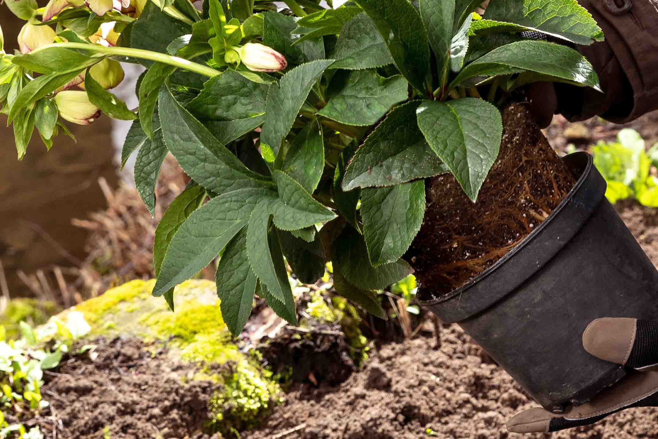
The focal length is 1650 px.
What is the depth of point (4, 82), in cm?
116.3
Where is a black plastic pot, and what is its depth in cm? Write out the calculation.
Position in the image: (560, 295)
Edge pixels: (507, 371), (615, 212)
Span in the image = √((615 - 507)² + (371 - 212)²) = 192 px
Actual span ≈ 14.9 cm
Depth = focal length · actual span / span in the image = 1650 · 14.9 / 192 = 128.0 cm
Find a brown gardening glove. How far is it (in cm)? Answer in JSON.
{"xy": [648, 365], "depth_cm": 129.0}
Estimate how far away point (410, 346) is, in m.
1.750
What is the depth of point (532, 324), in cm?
126.9
